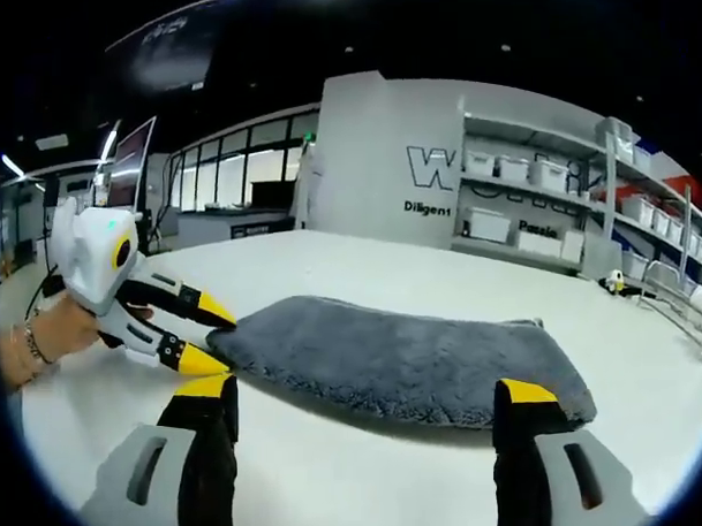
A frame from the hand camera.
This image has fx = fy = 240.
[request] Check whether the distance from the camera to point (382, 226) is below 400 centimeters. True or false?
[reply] True
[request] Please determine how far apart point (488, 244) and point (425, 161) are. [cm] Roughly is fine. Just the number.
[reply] 117
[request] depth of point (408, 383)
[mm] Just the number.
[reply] 164
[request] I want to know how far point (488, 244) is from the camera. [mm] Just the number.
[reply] 1866
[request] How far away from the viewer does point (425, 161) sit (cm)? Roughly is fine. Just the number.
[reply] 244
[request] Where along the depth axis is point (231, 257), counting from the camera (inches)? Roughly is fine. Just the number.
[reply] 24
